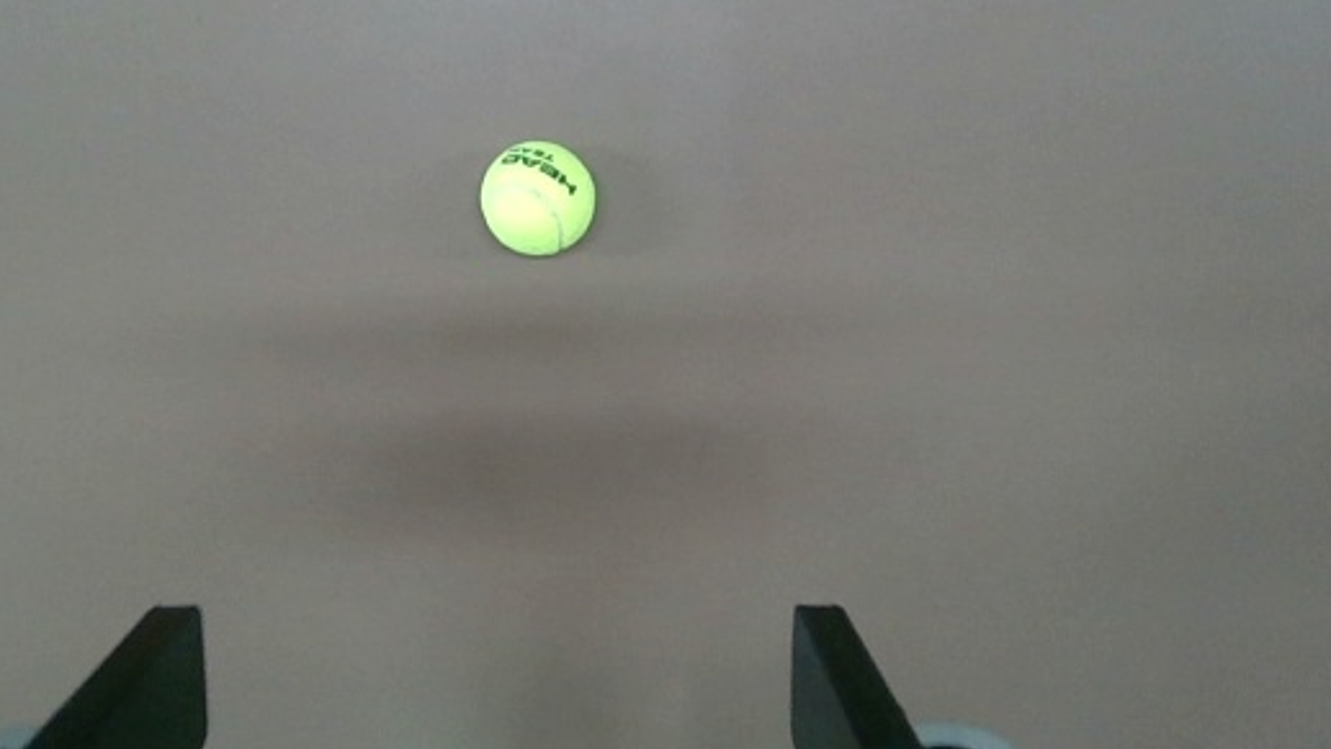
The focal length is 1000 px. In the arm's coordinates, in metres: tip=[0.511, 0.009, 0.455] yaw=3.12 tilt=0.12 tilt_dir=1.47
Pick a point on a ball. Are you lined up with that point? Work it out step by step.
Ball: pixel (536, 199)
Spot straight below the gripper: (552, 210)
Offset right in the image: about -0.008 m
Offset up in the image: about 0.006 m
Image right, in the arm's axes = (cos(yaw), sin(yaw)) = (cos(3.12), sin(3.12)) = (-1.000, 0.022)
Image up, in the arm's axes = (-sin(yaw), cos(yaw)) = (-0.022, -1.000)
Move = offset right * image right + offset up * image up = -0.008 * (-1.000, 0.022) + 0.006 * (-0.022, -1.000) = (0.008, -0.006) m
Target = tip + move = (0.511, 0.009) + (0.008, -0.006) = (0.519, 0.003) m
Distance to move = sqrt(0.008^2 + (-0.006)^2) = 0.010 m
Lined up (within 0.02 m)? 0.010 < 0.02, so yes
